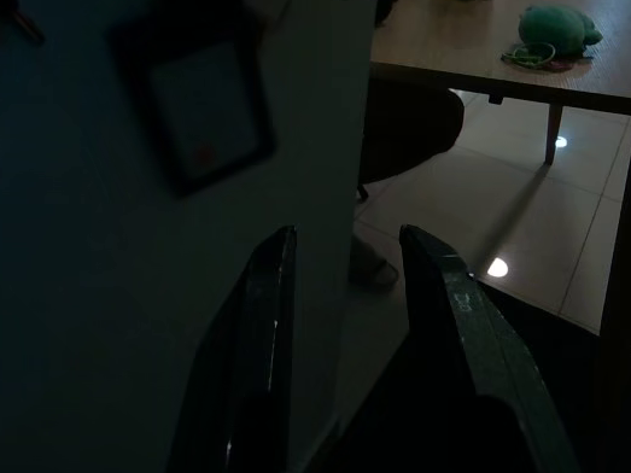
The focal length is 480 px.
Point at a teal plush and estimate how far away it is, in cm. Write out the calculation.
Location: (561, 27)
Endpoints: (521, 15), (595, 43)
Apparent size = √((595 − 521)² + (43 − 15)²) = 79 px
Physical size ≈ 8.8 cm
Depth = focal length × physical size ÷ apparent size = 480 × 8.8 ÷ 79 = 53.5 cm
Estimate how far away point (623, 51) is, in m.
0.558
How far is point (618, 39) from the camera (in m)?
0.590
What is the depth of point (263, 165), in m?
0.379
